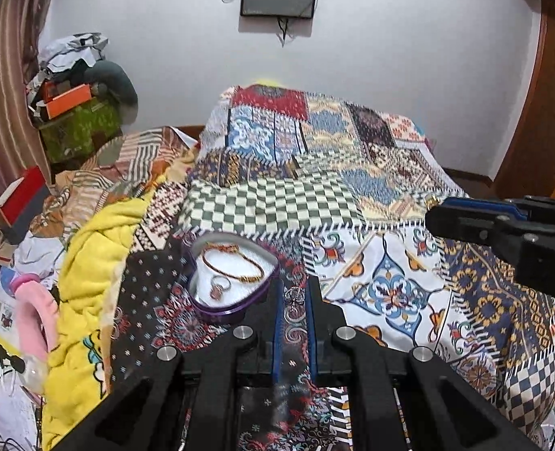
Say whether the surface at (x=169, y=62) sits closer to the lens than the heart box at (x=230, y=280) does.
No.

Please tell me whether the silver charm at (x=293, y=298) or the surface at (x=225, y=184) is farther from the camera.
The surface at (x=225, y=184).

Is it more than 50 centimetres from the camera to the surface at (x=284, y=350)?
No.

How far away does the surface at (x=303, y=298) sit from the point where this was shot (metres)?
0.259 metres.

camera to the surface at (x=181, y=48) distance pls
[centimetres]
112.1 centimetres.

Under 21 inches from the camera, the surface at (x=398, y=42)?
No.

